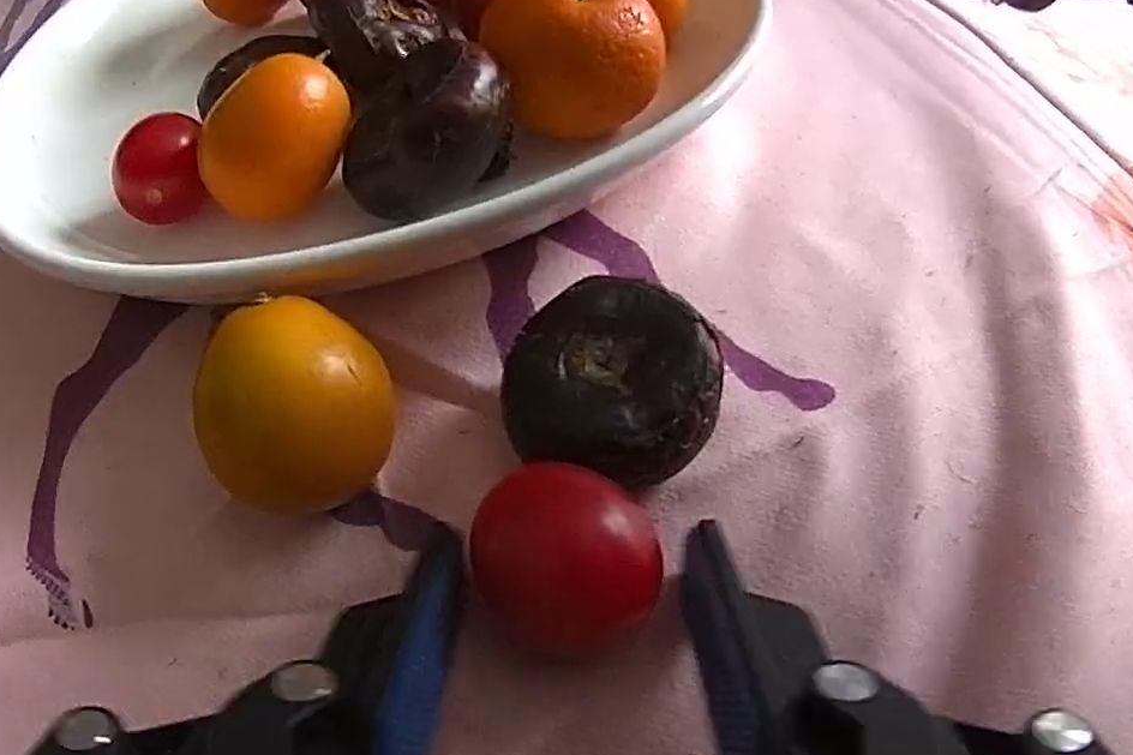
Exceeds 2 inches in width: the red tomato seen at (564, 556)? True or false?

false

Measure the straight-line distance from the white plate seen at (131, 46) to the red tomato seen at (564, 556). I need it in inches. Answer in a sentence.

It comes to 9.9 inches.

